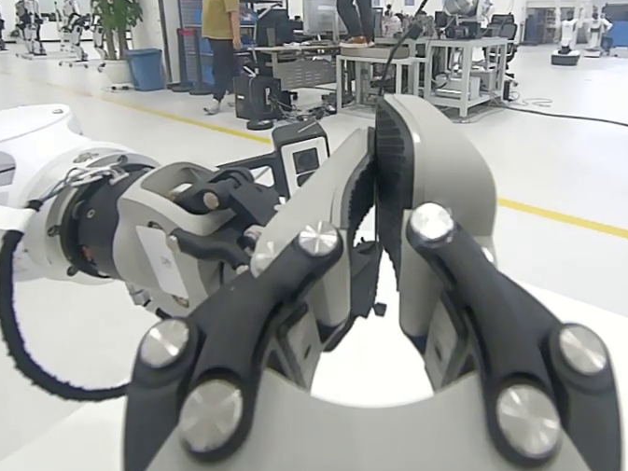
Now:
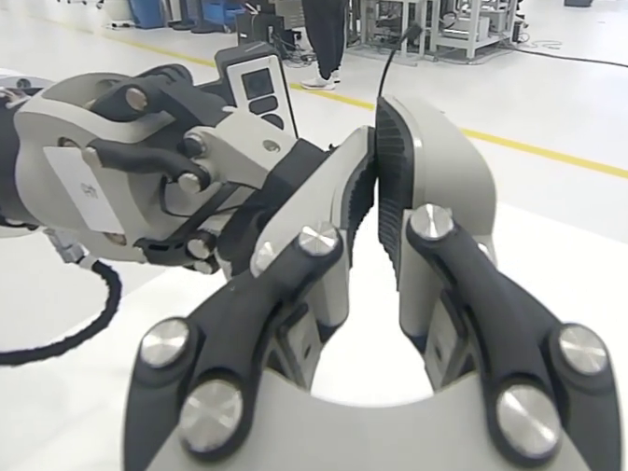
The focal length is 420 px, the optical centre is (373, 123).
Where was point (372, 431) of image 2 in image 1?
on the gripper
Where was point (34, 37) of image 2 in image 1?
[34, 100]
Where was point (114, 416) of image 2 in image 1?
out of view
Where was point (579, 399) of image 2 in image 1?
on the gripper
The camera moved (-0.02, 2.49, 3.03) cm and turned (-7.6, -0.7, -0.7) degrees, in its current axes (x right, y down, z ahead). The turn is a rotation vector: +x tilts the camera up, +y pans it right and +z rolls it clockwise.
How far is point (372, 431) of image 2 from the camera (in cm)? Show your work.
Same point in image 1: it moves with the camera, so can't triangulate
Estimated depth ~ 5.6 cm
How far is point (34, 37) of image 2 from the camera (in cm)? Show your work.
Same point in image 1: (34, 100)
Lens distortion: small
With the camera's turn undone = (34, 100) rotated by (7.6, 0.7, 0.7) degrees = (37, 40)
Parallax in x = 37 - 34 = 3 px, too small to triangulate
Estimated depth ~ 428.4 cm
